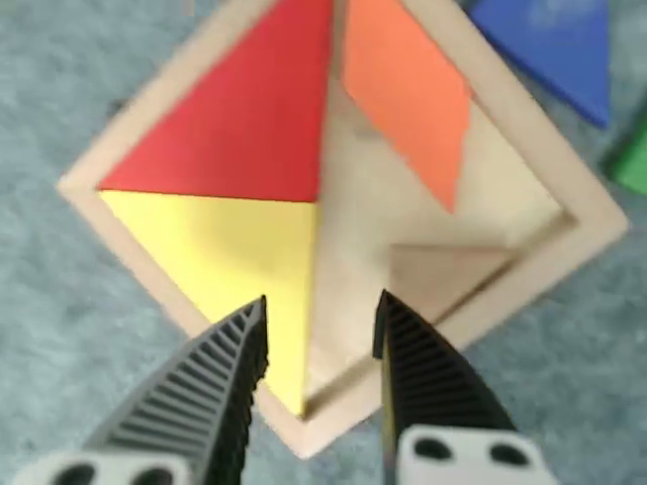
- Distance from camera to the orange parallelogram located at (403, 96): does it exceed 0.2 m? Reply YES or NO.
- NO
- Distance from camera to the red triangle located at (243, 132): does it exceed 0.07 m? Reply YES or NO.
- YES
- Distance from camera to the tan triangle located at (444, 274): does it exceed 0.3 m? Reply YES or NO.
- NO
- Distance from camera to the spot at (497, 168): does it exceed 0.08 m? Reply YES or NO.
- YES
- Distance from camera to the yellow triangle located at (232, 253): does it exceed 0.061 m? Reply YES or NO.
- YES
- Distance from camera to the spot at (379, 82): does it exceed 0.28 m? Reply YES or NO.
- NO
